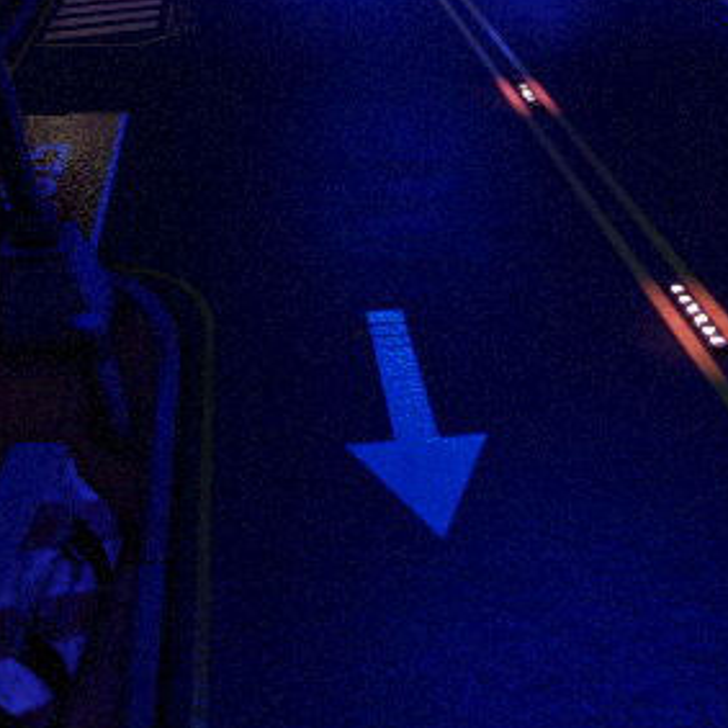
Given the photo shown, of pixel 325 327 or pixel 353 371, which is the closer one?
pixel 353 371

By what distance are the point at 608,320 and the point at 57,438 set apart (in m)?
5.03

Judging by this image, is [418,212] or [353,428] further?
[418,212]

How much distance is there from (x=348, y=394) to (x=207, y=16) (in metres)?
11.4

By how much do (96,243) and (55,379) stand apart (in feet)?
8.62

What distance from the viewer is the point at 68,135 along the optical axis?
37.3 ft

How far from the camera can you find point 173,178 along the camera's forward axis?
1035 cm

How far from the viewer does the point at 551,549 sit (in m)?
5.59

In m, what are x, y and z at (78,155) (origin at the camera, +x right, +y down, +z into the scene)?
(-3.51, -2.53, 10.84)

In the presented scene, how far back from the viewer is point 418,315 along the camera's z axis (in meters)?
7.98

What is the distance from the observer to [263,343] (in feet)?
24.9

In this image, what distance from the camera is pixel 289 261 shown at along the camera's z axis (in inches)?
346

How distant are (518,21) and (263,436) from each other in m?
12.6

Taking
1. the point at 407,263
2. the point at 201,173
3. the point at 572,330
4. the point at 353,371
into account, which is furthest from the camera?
the point at 201,173

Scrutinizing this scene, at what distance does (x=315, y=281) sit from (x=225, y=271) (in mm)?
931

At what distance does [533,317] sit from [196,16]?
35.6 feet

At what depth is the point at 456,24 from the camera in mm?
15977

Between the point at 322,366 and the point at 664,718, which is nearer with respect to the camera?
the point at 664,718

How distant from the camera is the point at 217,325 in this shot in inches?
308

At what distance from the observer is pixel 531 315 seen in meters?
7.99

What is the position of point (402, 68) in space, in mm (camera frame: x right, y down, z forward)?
(682, -4742, 13868)

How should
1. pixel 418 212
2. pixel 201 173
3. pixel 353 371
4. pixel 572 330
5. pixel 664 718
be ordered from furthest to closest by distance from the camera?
1. pixel 201 173
2. pixel 418 212
3. pixel 572 330
4. pixel 353 371
5. pixel 664 718

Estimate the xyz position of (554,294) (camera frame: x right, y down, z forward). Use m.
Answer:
(1.95, -0.68, 8.31)
